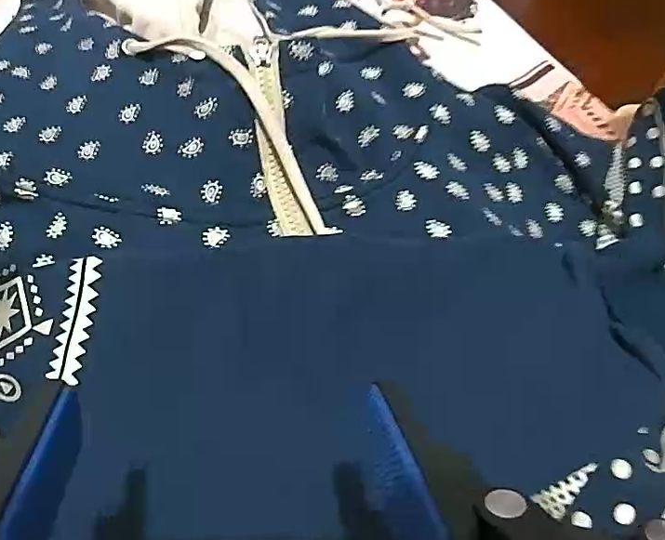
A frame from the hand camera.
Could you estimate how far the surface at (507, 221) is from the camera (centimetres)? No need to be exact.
Looks like 29 centimetres.
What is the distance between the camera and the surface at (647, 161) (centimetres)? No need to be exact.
32 centimetres from the camera.
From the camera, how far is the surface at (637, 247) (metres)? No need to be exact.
Estimated at 0.29 metres.
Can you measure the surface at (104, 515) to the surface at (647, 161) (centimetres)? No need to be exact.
approx 34 centimetres
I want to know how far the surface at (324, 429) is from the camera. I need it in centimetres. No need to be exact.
19 centimetres, roughly.
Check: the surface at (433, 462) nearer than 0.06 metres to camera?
No
